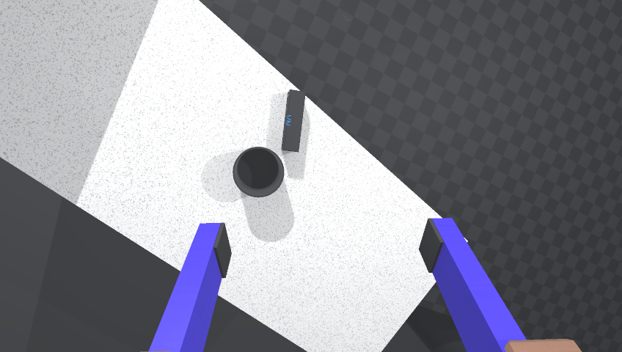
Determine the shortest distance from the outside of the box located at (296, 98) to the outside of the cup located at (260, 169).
9 mm
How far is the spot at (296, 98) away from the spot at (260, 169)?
95 mm
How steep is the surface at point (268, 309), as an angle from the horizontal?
0 deg
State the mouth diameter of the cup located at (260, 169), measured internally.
51 mm
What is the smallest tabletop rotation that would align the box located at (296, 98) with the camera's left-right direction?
83 deg
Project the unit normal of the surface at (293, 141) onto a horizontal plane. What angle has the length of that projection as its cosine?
90 deg
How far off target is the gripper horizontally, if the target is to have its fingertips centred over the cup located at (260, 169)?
29 mm
